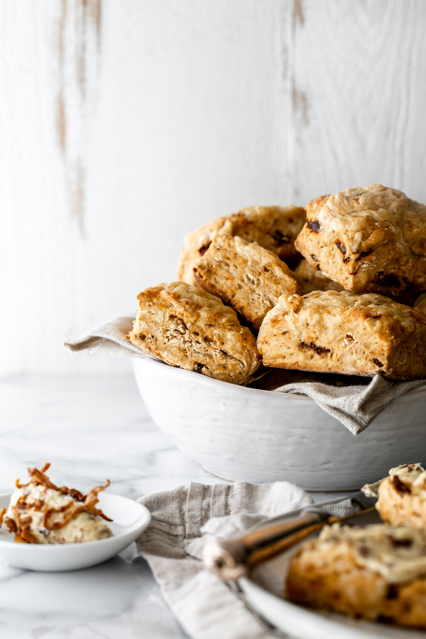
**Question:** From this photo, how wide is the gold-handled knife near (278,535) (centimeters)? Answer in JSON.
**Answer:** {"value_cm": 1.7}

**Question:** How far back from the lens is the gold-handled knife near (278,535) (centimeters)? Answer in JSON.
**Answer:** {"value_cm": 49.8}

